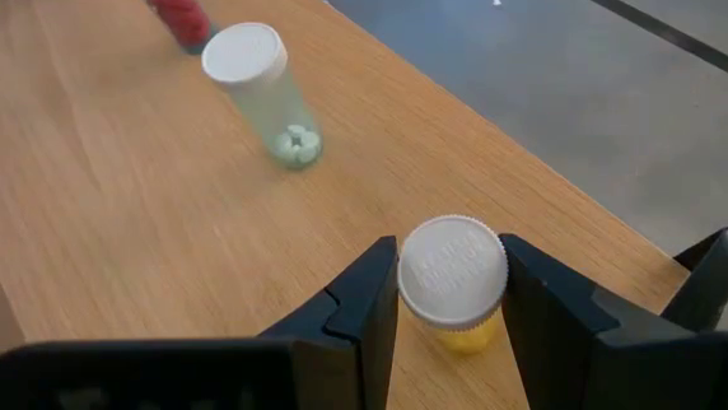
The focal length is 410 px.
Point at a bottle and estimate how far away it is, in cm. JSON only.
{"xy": [245, 57], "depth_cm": 13.2}
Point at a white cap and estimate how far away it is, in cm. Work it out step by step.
Location: (451, 276)
Edge pixels: (452, 215), (452, 329)
Size in pixels = 329 − 215 = 114 px
True size ≈ 2.7 cm
Depth = focal length × true size / size in pixels = 410 × 2.7 / 114 = 9.7 cm
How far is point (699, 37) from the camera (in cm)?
146.0
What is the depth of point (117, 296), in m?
0.161
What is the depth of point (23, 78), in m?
0.218
